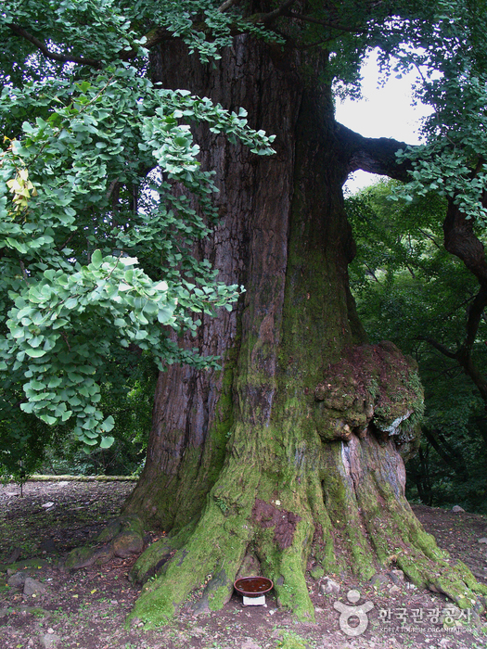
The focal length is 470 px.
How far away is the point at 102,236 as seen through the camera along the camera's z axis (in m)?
3.09

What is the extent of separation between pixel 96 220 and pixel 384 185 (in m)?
11.8

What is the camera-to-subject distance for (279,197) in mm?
4871

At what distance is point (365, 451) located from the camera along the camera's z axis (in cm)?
428

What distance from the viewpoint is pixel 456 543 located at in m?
4.71

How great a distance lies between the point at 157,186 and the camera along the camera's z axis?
10.1 ft

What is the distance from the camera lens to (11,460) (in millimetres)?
4430

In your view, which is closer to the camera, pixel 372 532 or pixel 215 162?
pixel 372 532

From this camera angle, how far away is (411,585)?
354cm

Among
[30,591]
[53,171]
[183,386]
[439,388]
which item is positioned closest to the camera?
[53,171]

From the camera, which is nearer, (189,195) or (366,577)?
(366,577)

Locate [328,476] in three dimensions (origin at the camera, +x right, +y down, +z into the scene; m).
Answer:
(0.73, 1.30, 4.07)

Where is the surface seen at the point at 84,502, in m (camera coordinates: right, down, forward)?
(-2.26, 2.54, 6.76)

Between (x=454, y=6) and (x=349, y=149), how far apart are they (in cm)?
213

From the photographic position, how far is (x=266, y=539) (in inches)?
142

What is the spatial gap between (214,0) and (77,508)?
20.0 feet

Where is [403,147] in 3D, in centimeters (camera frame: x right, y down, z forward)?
(190, -209, 561)

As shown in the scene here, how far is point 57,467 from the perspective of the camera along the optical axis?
13.2 m

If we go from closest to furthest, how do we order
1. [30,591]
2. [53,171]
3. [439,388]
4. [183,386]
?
[53,171] < [30,591] < [183,386] < [439,388]

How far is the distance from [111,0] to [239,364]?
2918 millimetres

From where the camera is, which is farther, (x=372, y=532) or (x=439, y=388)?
(x=439, y=388)

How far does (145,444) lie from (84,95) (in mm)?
8472

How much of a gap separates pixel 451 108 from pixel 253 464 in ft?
10.7
